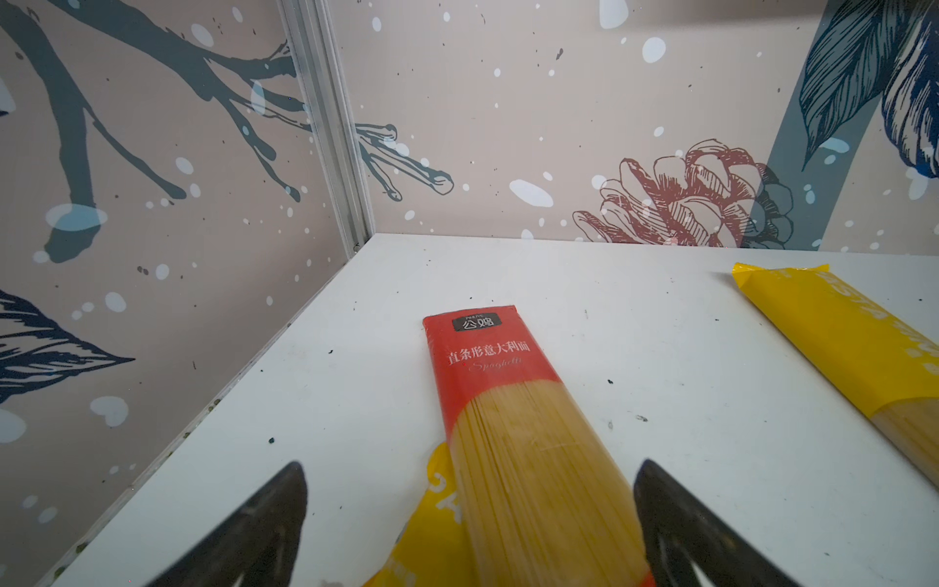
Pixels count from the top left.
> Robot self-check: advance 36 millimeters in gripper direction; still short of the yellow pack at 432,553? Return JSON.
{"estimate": false}
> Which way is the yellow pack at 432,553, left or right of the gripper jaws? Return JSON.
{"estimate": "left"}
